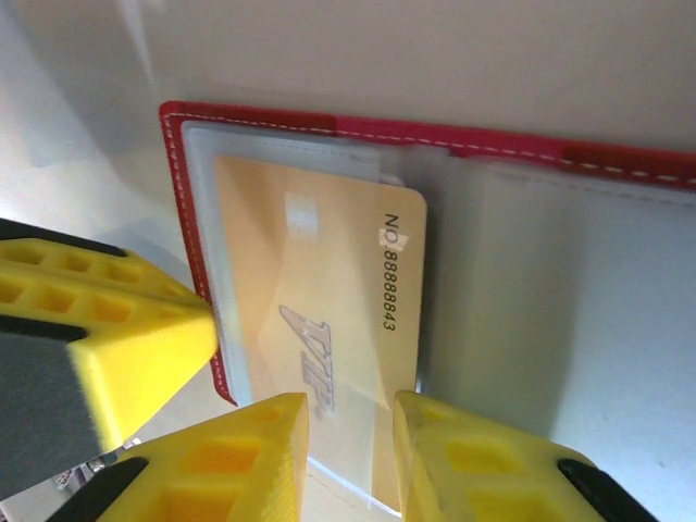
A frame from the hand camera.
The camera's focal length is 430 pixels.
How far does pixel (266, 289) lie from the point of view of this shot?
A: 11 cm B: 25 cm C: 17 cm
A: 11 cm
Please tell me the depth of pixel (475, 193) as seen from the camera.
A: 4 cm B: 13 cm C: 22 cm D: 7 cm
D: 7 cm
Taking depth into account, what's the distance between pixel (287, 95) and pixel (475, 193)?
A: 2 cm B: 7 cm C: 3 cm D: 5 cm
D: 5 cm
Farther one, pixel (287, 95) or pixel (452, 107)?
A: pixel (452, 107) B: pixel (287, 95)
B: pixel (287, 95)
